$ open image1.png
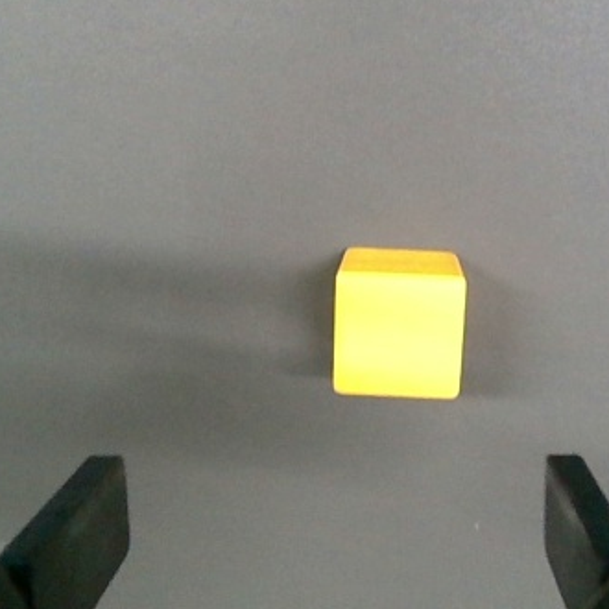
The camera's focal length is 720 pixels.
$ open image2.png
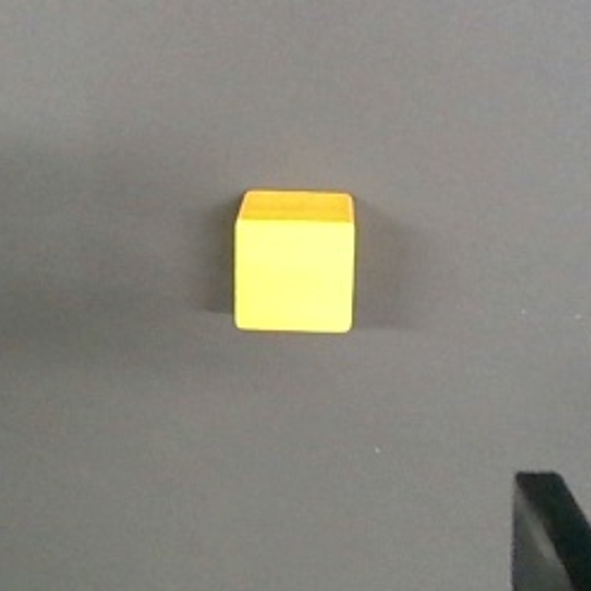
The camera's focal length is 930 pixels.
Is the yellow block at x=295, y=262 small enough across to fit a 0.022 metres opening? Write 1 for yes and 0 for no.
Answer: 0
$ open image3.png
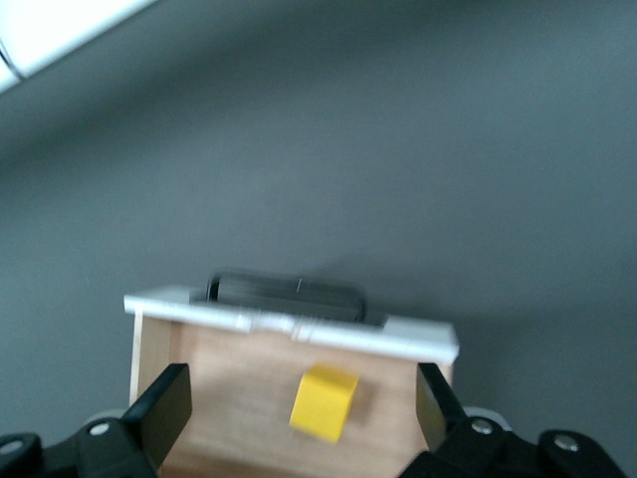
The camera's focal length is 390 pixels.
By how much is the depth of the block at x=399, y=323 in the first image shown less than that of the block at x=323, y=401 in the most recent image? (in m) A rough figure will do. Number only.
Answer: 0.09
